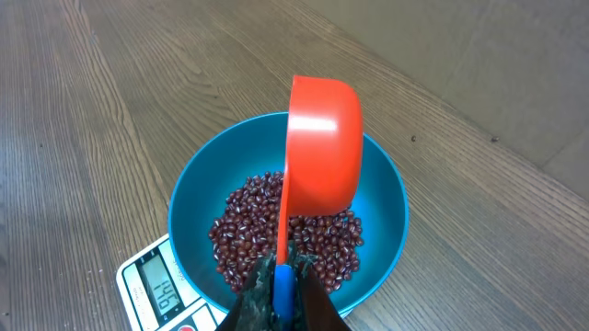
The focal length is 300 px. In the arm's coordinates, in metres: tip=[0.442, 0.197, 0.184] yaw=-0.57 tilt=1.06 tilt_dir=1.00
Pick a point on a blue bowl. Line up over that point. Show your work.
Blue bowl: pixel (242, 154)
Where the gripper would land: below the image
Gap right in the image ≈ -0.046 m
Gap up in the image ≈ 0.140 m
Image right, in the arm's axes = (cos(yaw), sin(yaw)) = (cos(-0.57), sin(-0.57)) = (0.842, -0.540)
Image up, in the arm's axes = (-sin(yaw), cos(yaw)) = (0.540, 0.842)
Move = gap right × image right + gap up × image up = -0.046 × (0.842, -0.540) + 0.140 × (0.540, 0.842) = (0.037, 0.143) m
New position = tip + move = (0.442, 0.197) + (0.037, 0.143) = (0.479, 0.340) m
Distance to move = √(0.037² + 0.143²) = 0.148 m
Lined up to begin with (within 0.02 m)? 0.148 ≥ 0.02, so no
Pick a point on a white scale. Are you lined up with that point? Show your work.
White scale: pixel (167, 307)
Where the gripper would land: below the image
Gap right in the image ≈ -0.107 m
Gap up in the image ≈ 0.022 m
Image right, in the arm's axes = (cos(yaw), sin(yaw)) = (cos(-0.57), sin(-0.57)) = (0.842, -0.540)
Image up, in the arm's axes = (-sin(yaw), cos(yaw)) = (0.540, 0.842)
Move = gap right × image right + gap up × image up = -0.107 × (0.842, -0.540) + 0.022 × (0.540, 0.842) = (-0.078, 0.076) m
New position = tip + move = (0.442, 0.197) + (-0.078, 0.076) = (0.364, 0.273) m
Distance to move = √((-0.078)² + 0.076²) = 0.109 m
Lined up (within 0.02 m)? 0.109 ≥ 0.02, so no
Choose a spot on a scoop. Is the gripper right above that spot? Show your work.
Scoop: pixel (324, 131)
Where the gripper would land: below the image
Gap right in the image ≈ 0.010 m
Gap up in the image ≈ 0.041 m
Image right, in the arm's axes = (cos(yaw), sin(yaw)) = (cos(-0.57), sin(-0.57)) = (0.842, -0.540)
Image up, in the arm's axes = (-sin(yaw), cos(yaw)) = (0.540, 0.842)
Move = gap right × image right + gap up × image up = 0.010 × (0.842, -0.540) + 0.041 × (0.540, 0.842) = (0.031, 0.029) m
New position = tip + move = (0.442, 0.197) + (0.031, 0.029) = (0.473, 0.226) m
Distance to move = √(0.031² + 0.029²) = 0.042 m
Lined up (within 0.02 m)? 0.042 ≥ 0.02, so no
